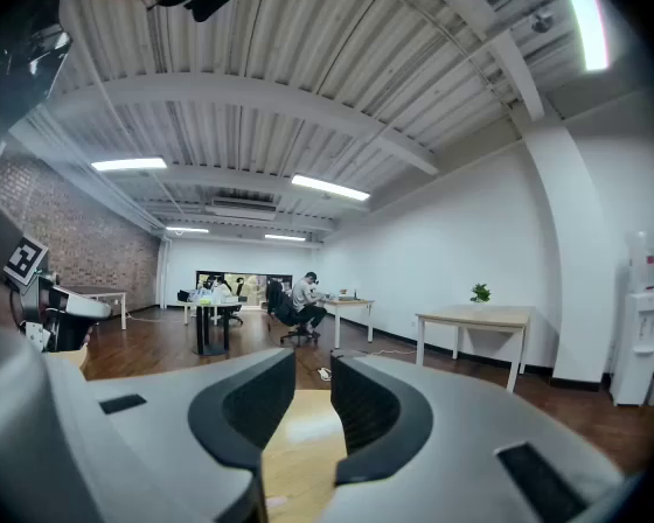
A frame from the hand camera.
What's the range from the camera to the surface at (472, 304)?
1.723 metres

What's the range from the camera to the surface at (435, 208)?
2.174 metres

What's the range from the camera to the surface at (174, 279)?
3.901 metres

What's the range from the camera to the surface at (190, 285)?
4.112 metres

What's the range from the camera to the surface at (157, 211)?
2.851 metres

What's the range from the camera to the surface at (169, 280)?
3.839 metres

